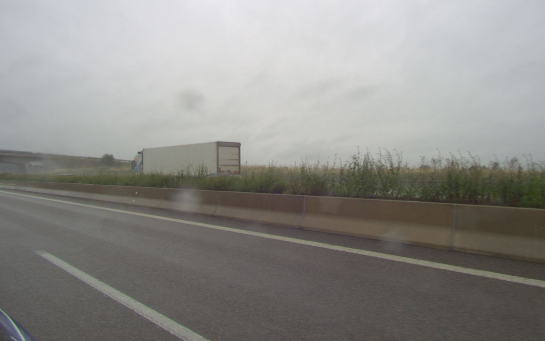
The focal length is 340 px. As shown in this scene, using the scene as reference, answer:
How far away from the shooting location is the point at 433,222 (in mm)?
6243

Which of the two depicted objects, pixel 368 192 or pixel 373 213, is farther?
pixel 368 192

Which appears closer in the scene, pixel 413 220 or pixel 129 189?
pixel 413 220

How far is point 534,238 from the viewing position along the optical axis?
5.20m

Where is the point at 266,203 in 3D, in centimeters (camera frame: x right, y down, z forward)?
(-15, 90, 942)

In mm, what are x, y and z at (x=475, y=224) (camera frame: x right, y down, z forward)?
(3565, 928, 5770)

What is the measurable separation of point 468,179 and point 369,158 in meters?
2.53

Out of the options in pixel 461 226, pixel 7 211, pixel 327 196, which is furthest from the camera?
pixel 7 211

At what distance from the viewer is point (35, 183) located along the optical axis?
85.7 feet

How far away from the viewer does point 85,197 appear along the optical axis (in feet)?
61.1

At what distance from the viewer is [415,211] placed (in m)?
6.51

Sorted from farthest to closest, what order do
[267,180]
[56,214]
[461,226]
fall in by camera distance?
[56,214] → [267,180] → [461,226]

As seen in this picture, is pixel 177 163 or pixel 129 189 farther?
pixel 177 163

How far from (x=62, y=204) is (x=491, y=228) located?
1790cm

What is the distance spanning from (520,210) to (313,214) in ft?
13.8

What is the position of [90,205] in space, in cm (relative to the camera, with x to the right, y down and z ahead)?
(-872, 160, 1644)

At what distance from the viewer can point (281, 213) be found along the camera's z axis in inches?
350

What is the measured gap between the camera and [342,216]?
300 inches

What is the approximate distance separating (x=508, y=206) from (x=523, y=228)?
3.13ft

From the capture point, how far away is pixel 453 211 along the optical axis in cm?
605

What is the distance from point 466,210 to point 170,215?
9133 mm

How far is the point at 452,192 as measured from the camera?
709 cm

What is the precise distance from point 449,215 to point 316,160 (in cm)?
402
